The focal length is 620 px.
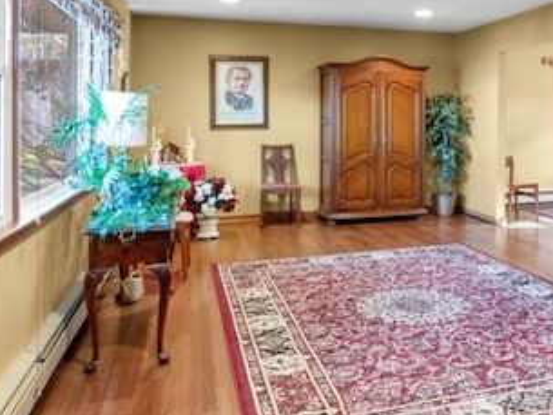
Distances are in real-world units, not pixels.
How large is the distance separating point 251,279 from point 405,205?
332 centimetres

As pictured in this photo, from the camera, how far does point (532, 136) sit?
8512mm

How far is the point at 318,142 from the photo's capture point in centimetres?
793

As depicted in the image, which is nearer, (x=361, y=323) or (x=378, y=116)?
(x=361, y=323)

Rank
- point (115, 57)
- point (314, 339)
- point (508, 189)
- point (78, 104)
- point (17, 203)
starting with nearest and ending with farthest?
point (17, 203), point (314, 339), point (78, 104), point (115, 57), point (508, 189)

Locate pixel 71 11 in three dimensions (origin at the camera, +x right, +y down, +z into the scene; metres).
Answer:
(-1.21, -1.19, 4.02)

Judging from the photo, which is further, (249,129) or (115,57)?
(249,129)

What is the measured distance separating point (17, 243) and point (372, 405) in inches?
64.7

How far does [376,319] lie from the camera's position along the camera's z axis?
379 centimetres

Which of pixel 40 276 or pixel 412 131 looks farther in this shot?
pixel 412 131

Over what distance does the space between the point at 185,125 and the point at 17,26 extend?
4.69 m

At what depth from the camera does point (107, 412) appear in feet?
9.19

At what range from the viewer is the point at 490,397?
2.62m

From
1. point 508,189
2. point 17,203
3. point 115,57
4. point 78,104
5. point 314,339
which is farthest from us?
point 508,189

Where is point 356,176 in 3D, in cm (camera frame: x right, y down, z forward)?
(99, -38, 749)

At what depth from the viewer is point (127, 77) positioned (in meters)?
6.81

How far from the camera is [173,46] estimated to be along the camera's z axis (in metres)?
7.55

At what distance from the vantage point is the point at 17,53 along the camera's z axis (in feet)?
9.75

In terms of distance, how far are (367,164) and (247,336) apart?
4.25 m

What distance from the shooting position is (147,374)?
3.19m

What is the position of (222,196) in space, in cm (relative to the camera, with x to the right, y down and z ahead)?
(-46, -10, 577)

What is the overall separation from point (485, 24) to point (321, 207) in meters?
3.08

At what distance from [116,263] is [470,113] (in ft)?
19.3
